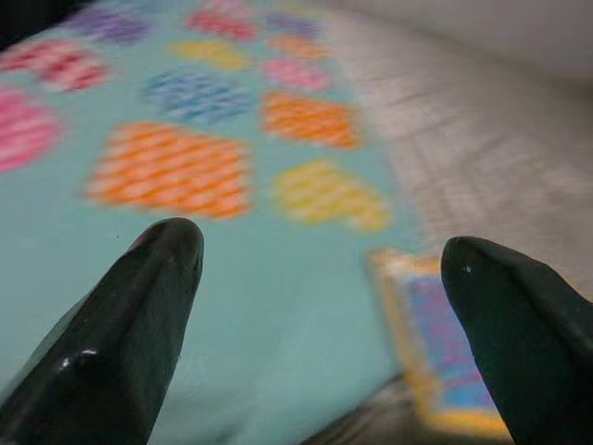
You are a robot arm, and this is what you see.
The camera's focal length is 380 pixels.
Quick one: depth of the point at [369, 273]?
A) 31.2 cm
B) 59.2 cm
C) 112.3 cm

A

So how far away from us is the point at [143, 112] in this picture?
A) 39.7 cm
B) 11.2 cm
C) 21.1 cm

A

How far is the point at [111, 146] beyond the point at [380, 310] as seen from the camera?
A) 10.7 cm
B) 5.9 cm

B

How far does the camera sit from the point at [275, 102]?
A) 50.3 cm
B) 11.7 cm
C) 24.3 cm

A

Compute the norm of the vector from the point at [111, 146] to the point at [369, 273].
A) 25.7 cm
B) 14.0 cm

A

